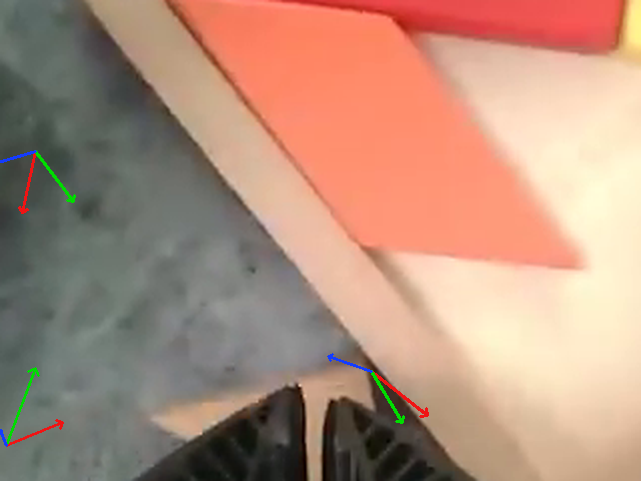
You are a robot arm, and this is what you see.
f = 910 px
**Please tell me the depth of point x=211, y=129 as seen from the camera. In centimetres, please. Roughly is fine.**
14 cm

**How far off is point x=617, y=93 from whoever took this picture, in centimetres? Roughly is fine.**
15 cm

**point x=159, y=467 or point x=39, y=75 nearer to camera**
Point x=159, y=467

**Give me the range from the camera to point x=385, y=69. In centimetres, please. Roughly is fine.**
14 cm

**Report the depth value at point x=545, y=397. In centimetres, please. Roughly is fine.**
14 cm

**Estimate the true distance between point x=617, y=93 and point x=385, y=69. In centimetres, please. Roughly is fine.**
4 cm

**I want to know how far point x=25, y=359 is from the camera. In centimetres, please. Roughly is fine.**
14 cm

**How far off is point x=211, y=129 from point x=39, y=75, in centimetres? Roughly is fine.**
3 cm

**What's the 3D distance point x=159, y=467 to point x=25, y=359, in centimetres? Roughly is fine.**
5 cm

